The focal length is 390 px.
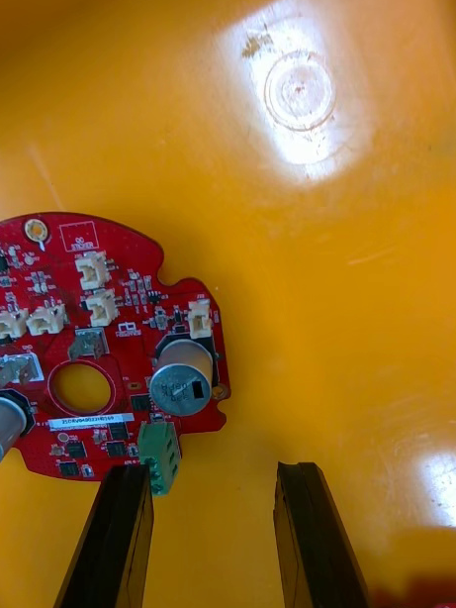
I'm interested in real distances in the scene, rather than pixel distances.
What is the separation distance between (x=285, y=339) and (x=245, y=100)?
0.072 metres

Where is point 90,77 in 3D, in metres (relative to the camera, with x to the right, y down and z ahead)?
(-0.040, -0.065, 0.108)

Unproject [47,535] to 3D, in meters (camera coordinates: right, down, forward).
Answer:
(-0.066, 0.084, 0.140)

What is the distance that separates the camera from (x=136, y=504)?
87 mm

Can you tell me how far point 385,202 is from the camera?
114mm

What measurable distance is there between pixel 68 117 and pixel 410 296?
115 mm

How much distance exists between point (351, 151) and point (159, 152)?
0.056 metres

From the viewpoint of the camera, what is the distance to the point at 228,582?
5.66 inches

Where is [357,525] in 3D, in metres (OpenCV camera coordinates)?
(0.045, 0.077, 0.137)

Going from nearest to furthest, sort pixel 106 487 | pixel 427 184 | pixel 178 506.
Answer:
pixel 106 487, pixel 427 184, pixel 178 506

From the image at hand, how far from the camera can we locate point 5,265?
0.104m

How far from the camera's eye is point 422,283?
119 mm

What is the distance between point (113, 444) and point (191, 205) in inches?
3.16

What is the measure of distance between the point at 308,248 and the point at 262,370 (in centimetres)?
4.1

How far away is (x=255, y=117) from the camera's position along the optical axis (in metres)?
0.110

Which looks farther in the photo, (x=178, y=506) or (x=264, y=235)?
(x=178, y=506)

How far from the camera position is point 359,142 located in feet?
0.364

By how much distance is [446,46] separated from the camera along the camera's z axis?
0.106 m

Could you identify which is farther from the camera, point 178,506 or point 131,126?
point 178,506

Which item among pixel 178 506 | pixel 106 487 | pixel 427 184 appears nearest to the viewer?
pixel 106 487

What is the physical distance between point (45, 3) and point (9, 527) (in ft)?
0.557

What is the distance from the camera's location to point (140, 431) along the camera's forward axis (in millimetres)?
121
